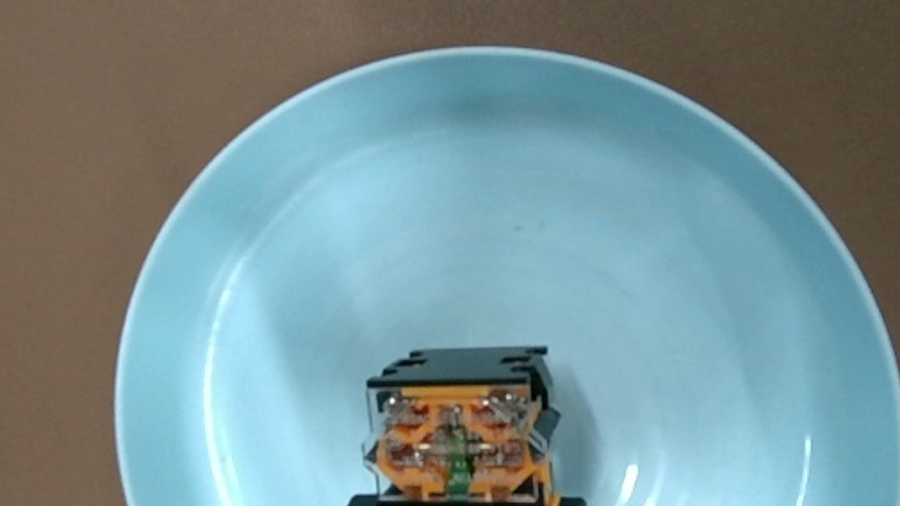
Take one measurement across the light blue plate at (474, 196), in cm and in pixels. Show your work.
Real span ≈ 17.6 cm
Edges: (129, 312), (896, 368)
Span in the image = √((896 − 129)² + (368 − 312)²) = 769 px
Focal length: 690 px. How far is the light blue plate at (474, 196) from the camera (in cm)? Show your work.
Depth = focal length × real span ÷ span in the image = 690 × 17.6 ÷ 769 = 15.8 cm
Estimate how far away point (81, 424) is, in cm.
20.1
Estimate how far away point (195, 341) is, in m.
0.177
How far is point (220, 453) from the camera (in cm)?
18.4
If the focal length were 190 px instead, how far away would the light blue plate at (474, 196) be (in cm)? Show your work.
Depth = focal length × real span ÷ span in the image = 190 × 17.6 ÷ 769 = 4.3 cm
